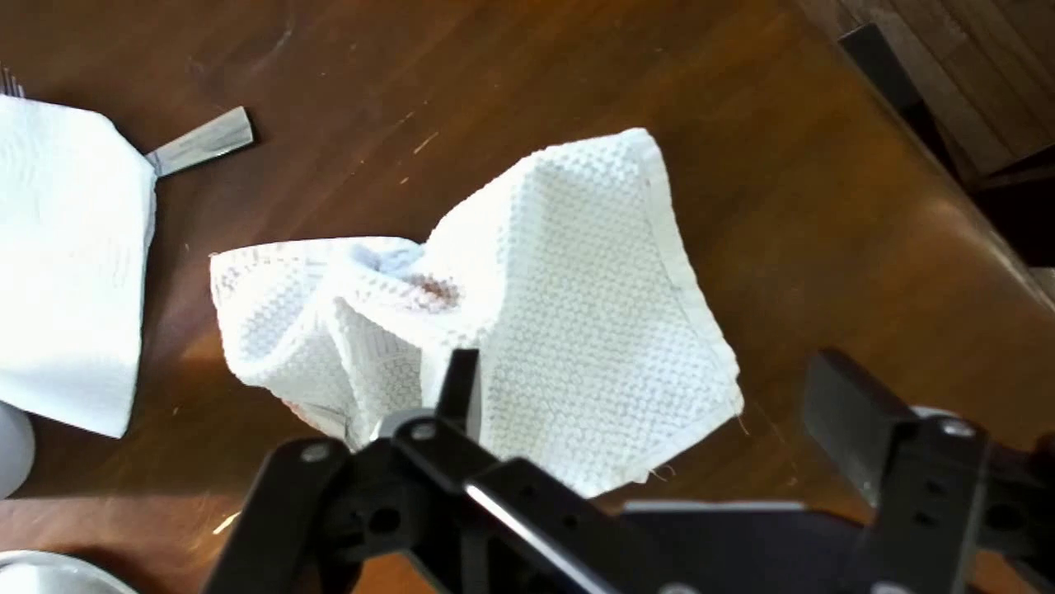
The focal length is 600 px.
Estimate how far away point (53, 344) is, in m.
0.317
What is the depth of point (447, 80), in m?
0.292
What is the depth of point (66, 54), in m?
0.319
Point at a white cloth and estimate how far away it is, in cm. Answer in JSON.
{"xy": [75, 172], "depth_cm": 30.7}
